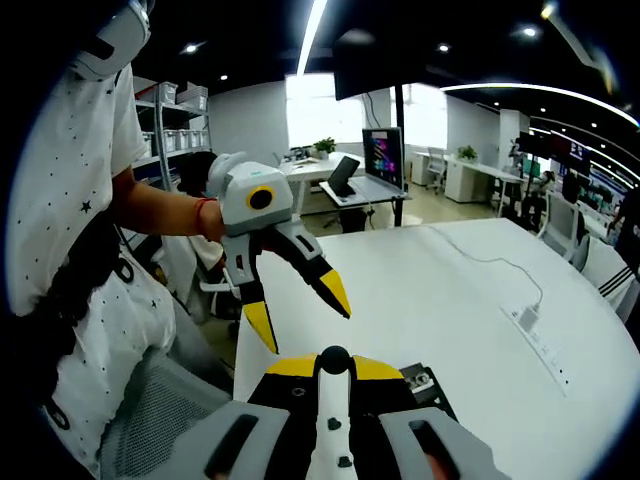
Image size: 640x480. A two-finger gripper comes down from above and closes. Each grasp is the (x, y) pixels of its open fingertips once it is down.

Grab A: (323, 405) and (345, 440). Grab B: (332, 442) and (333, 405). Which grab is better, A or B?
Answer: B

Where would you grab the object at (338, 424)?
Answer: [[319, 425], [349, 421]]

